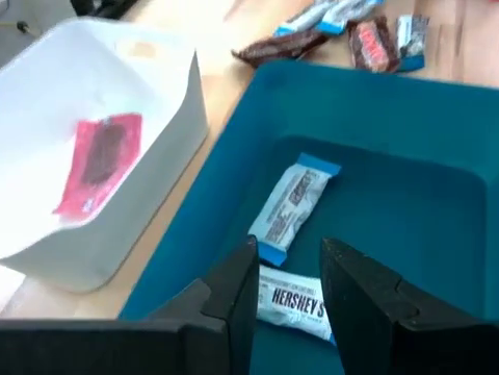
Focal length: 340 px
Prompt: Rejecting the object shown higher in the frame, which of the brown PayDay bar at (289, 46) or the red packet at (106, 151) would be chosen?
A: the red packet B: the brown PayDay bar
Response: A

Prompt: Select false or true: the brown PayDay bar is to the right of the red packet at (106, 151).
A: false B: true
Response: B

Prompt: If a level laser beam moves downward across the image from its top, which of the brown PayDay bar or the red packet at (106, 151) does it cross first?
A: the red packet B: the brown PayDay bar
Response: B

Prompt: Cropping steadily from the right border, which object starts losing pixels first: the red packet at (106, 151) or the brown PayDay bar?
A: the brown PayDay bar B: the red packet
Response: A

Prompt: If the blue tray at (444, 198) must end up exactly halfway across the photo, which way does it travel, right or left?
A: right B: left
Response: B

